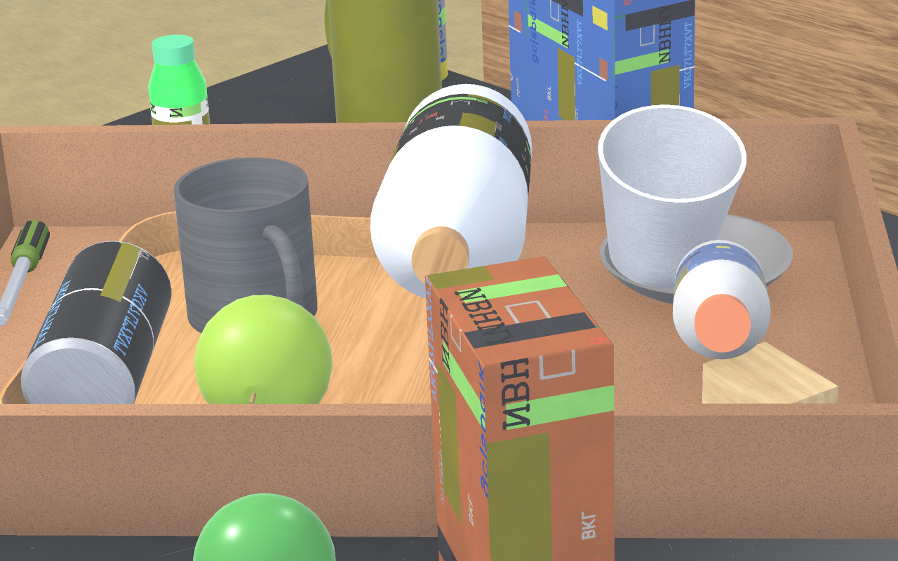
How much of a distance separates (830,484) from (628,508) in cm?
10.5

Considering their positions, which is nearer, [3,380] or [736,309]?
[736,309]

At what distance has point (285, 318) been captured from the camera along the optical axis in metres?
1.168

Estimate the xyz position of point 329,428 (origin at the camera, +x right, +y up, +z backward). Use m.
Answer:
(-0.062, -0.077, -1.081)

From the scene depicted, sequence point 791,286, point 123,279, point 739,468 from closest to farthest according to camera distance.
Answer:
point 739,468
point 123,279
point 791,286

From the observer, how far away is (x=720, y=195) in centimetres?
124.4

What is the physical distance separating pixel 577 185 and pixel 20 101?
214.2cm

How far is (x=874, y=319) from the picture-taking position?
1212 mm

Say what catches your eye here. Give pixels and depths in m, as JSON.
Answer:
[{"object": "cup", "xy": [666, 170], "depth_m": 1.324}, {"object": "mug", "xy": [244, 237], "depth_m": 1.269}]

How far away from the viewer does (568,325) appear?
94.6cm

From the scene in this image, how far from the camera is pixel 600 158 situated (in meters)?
1.262

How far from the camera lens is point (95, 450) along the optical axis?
109.7 centimetres

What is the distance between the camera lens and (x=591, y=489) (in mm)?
960

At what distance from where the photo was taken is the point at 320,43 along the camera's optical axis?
3.603 meters

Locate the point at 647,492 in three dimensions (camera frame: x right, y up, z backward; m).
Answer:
(0.104, -0.111, -1.085)

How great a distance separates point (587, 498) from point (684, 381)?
291 mm

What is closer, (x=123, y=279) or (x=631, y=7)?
(x=123, y=279)

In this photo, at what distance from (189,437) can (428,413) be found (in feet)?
0.416
